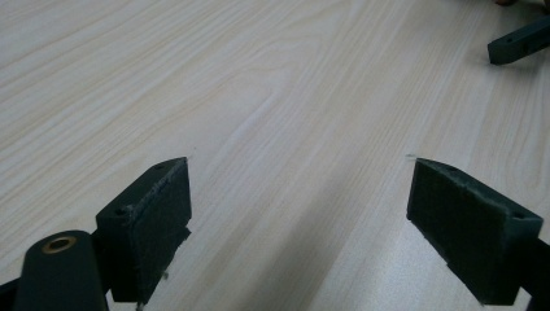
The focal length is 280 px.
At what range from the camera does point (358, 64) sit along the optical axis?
0.202 metres

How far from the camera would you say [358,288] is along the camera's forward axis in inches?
5.05

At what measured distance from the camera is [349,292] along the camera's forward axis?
127mm

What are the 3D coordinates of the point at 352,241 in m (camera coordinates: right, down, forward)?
(0.038, 0.042, 0.139)

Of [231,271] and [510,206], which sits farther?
[231,271]

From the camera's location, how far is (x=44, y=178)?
0.140 meters

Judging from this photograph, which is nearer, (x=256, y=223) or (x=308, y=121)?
(x=256, y=223)

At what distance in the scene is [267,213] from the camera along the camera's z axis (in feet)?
0.465

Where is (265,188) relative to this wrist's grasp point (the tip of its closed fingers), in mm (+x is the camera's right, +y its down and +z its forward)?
(-15, 10, 35)

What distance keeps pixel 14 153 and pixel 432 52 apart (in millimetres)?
278

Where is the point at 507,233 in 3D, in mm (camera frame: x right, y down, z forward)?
(52, 18, 63)

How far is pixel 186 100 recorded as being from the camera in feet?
0.563

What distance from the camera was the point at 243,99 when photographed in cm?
17.6

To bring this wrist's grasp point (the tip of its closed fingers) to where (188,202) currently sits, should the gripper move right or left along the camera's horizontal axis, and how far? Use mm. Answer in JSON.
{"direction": "left", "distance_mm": 38}

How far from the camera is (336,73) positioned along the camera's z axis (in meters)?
0.195

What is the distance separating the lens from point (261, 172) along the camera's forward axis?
0.500 ft

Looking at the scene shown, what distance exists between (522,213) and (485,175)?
122 millimetres

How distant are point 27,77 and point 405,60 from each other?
0.252m

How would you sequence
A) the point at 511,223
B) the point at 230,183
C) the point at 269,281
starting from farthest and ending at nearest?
the point at 230,183, the point at 269,281, the point at 511,223

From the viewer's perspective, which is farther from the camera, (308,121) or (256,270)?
(308,121)

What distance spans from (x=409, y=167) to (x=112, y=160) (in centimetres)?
16.4

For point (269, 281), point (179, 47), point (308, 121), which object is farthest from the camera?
point (179, 47)

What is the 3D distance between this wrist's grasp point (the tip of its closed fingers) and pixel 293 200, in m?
0.037

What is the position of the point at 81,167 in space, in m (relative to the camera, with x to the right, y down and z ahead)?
(-0.100, 0.006, 0.144)

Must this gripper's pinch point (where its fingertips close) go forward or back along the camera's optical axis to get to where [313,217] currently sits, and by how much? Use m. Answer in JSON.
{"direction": "forward", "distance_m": 0.029}

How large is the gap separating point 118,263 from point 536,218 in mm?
96
